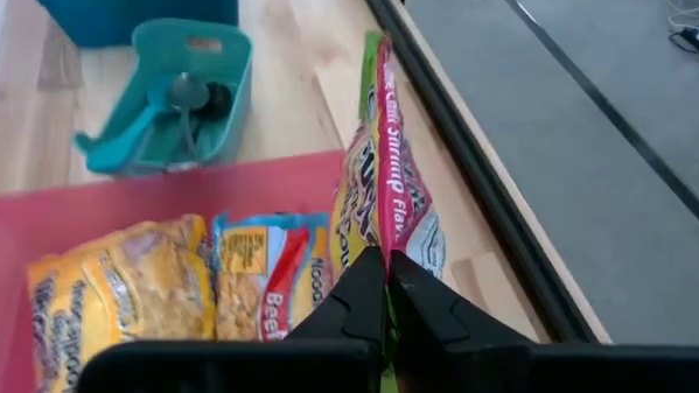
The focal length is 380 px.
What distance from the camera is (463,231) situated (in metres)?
0.32

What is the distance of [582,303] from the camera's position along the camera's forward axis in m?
0.27

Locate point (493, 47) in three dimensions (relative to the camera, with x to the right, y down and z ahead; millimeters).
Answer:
(765, -796, 2021)

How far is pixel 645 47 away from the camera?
214.7 cm

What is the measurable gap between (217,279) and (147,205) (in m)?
0.07

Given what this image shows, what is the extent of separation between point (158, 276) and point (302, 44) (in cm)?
30.6

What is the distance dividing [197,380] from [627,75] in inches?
100.13

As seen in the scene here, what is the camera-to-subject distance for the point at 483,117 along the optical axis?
5.639 feet

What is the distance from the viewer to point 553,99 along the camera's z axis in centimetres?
183.1

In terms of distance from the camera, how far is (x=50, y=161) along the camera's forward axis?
0.31 meters

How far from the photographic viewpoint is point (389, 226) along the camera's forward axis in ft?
0.35

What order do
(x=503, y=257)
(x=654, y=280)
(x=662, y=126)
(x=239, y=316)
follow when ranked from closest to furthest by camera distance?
(x=239, y=316) → (x=503, y=257) → (x=654, y=280) → (x=662, y=126)

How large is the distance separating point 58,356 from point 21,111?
10.12 inches

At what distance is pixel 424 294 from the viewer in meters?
0.07

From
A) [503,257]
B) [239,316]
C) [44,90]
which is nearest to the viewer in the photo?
[239,316]

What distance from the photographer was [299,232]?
0.25m

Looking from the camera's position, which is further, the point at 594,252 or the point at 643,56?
the point at 643,56

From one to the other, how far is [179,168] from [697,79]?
271.5 centimetres

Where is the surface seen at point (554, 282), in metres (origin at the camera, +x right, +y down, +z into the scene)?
(0.151, 0.064, 0.278)

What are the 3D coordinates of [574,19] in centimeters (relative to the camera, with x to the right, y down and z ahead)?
(134.5, -105.8, 225.6)

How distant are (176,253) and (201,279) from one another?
2.4 cm

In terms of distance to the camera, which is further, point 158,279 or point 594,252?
point 594,252

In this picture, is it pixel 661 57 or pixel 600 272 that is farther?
pixel 661 57
